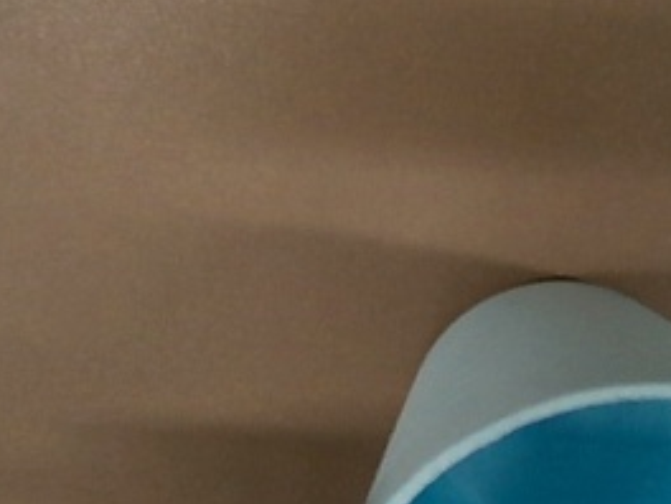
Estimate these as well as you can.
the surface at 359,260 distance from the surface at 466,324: 2.5 cm
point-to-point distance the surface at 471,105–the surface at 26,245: 8.9 cm
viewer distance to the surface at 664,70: 17.6 cm
